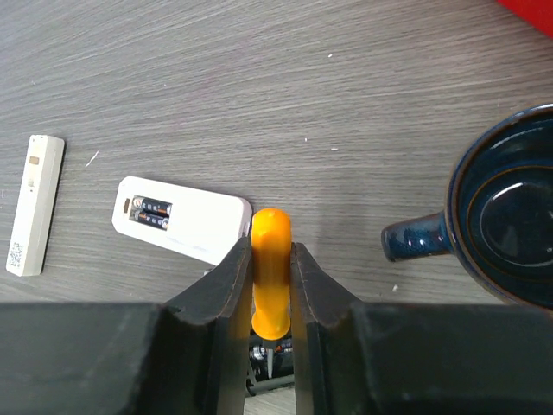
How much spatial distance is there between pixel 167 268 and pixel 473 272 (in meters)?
0.228

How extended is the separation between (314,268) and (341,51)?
0.551ft

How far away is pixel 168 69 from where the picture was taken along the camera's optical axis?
300 mm

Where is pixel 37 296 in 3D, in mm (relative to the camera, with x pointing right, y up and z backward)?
(-258, -97, -360)

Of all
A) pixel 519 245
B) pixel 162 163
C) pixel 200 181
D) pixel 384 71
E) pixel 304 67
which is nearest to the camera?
pixel 519 245

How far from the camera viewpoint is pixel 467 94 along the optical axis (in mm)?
181

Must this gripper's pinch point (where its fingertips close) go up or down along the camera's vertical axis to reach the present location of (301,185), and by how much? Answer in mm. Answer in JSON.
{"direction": "up", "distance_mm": 32}

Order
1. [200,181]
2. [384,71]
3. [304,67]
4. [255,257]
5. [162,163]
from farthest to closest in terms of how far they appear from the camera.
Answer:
[162,163] → [200,181] → [304,67] → [384,71] → [255,257]

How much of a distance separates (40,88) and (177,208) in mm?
307

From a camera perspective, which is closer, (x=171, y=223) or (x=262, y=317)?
(x=262, y=317)

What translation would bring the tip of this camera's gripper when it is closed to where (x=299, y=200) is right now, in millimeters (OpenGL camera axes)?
(17, 23, -73)

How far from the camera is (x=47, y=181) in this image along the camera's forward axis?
35.3 cm

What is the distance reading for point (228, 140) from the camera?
0.844 ft

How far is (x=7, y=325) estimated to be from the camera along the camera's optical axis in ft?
0.105

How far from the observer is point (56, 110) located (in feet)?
1.262

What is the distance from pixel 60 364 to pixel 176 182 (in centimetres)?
25.8

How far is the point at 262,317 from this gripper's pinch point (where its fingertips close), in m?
0.031

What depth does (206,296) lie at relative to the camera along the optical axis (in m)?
0.084

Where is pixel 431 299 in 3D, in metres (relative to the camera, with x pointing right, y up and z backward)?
(0.082, -0.049, -0.179)

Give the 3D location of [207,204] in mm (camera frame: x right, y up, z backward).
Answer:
(-49, 2, -236)

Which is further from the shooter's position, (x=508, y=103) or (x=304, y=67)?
(x=304, y=67)

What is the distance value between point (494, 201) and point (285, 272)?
0.109m

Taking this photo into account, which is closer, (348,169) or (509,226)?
(509,226)

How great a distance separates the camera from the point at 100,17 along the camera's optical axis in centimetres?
36.2

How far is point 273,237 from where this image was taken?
0.420 ft

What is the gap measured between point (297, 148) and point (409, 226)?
12.0 centimetres

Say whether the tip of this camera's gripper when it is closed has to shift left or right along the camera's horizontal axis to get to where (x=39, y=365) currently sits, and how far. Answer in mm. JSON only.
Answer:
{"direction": "left", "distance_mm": 19}
